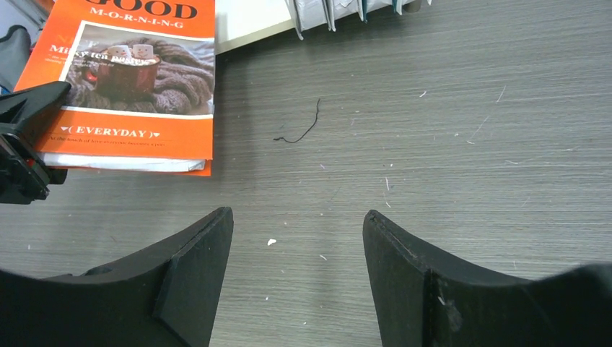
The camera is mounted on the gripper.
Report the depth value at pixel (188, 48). About 366 millimeters.
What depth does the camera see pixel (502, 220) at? About 325 millimeters.
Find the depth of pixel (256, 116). About 454 millimeters.
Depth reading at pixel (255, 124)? About 449 millimeters.
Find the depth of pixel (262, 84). About 477 millimeters.
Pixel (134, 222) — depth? About 424 millimeters.
